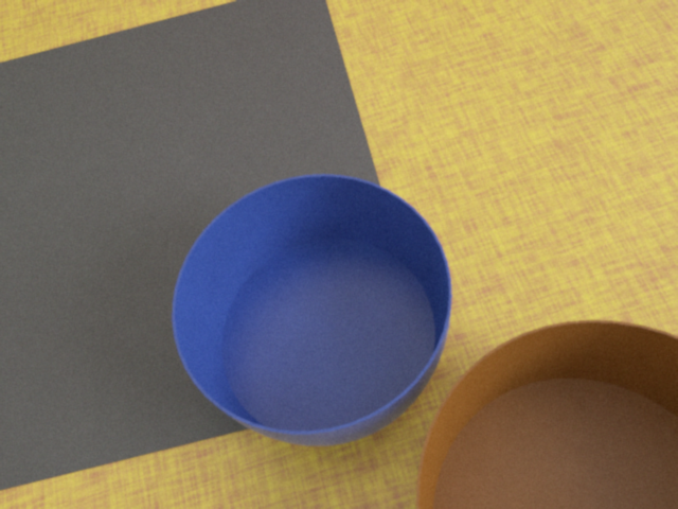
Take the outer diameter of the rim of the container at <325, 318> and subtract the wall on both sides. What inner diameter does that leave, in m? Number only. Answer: 0.110
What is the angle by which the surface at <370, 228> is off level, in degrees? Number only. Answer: 79
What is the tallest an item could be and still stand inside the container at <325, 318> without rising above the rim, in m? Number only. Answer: 0.046
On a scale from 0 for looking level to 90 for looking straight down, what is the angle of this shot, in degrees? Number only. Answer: 61
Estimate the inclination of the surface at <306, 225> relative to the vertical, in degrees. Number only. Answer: 12
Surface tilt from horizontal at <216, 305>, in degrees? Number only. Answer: 78
